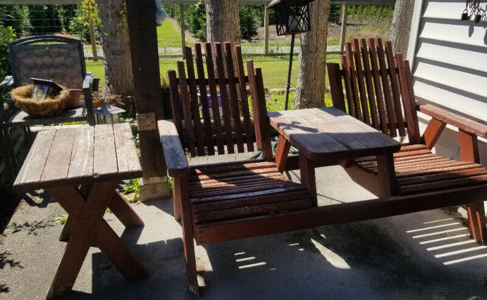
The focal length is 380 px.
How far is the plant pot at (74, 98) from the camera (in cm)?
376.6
